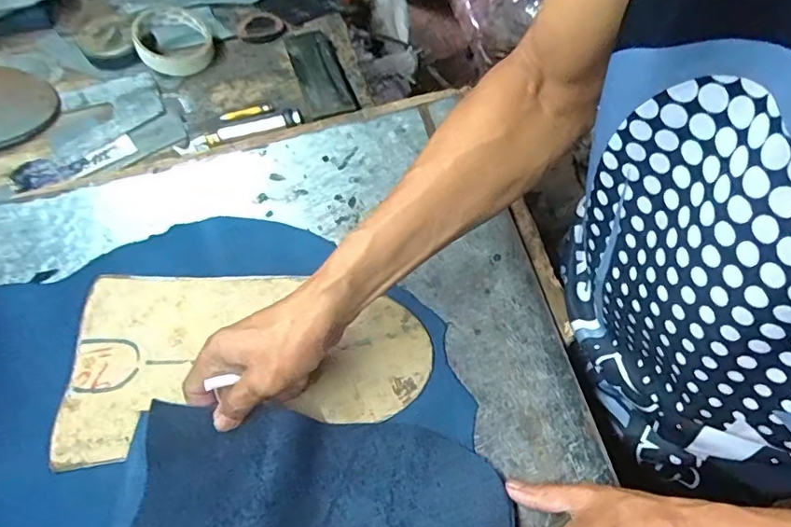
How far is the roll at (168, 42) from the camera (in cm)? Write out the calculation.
Opposite edges: (132, 42), (214, 42)
Actual size: about 10.0 cm
Size in the image = 214 - 132 = 82 px
Focal length: about 530 px
Distance = focal length * actual size / size in the image = 530 * 10.0 / 82 = 64.6 cm
